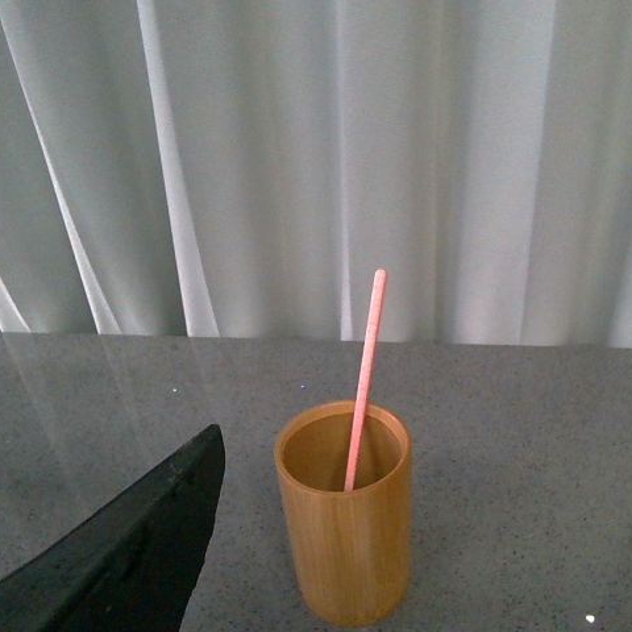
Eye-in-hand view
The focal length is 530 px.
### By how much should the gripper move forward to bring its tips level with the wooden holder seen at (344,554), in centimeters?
12.1

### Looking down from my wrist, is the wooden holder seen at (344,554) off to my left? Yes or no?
Yes.

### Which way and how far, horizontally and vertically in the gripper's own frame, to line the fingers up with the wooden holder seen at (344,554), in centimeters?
3.3 left, 20.1 down

